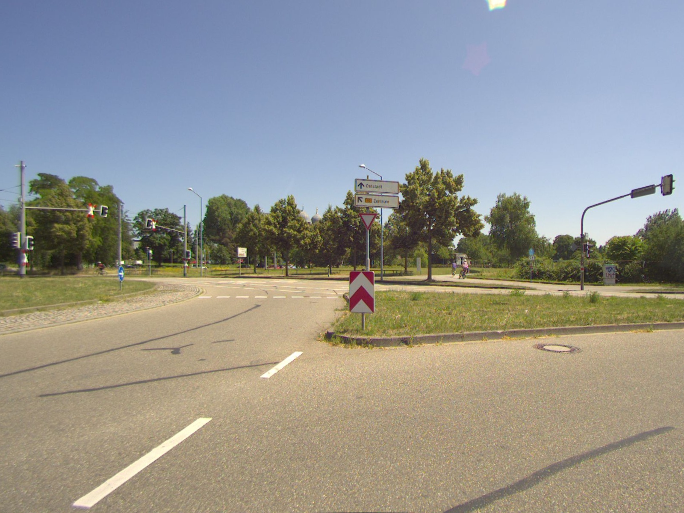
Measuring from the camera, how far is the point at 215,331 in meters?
8.62

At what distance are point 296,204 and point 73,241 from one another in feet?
94.0

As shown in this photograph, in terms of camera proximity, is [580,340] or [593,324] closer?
[580,340]

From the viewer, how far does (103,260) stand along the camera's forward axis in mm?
73350

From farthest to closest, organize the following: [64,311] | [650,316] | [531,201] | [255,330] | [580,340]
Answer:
1. [531,201]
2. [64,311]
3. [650,316]
4. [255,330]
5. [580,340]

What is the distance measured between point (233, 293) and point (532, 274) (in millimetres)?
32284

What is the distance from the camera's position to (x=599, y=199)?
2543cm

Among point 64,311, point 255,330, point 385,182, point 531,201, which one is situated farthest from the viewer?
point 531,201

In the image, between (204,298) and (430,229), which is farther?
(430,229)

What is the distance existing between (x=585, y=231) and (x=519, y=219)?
31.7 m

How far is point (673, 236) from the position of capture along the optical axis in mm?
31175

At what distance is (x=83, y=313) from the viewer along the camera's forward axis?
10.8 m

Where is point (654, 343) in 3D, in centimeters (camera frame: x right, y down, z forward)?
(573, 152, 735)

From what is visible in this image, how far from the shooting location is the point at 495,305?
11072 mm

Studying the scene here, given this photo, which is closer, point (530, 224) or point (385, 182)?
point (385, 182)

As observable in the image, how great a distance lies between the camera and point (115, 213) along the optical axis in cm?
6340

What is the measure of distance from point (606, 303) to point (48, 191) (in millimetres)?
66755

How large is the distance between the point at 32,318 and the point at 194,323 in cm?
351

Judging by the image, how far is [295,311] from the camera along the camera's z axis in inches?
460

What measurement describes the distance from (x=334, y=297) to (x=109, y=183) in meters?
62.2

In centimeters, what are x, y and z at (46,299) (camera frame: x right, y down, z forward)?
(-820, 114, 1228)

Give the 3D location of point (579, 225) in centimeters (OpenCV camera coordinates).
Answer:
(1615, -204, 2765)

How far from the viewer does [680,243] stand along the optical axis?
3209 cm
